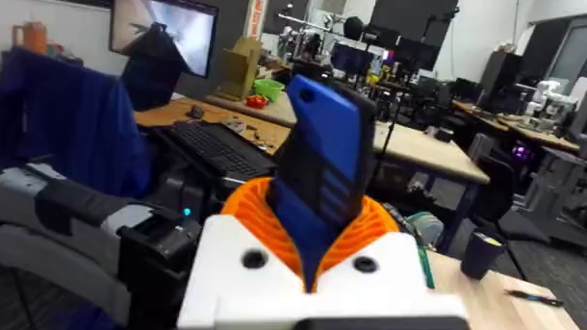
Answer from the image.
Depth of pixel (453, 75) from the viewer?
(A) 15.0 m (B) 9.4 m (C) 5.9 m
(C)
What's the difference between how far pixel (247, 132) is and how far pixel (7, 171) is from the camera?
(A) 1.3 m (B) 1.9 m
(A)
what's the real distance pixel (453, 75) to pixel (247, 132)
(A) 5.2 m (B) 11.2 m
(A)
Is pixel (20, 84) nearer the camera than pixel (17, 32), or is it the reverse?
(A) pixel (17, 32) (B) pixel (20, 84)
(B)
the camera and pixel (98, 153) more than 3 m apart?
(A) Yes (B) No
(B)
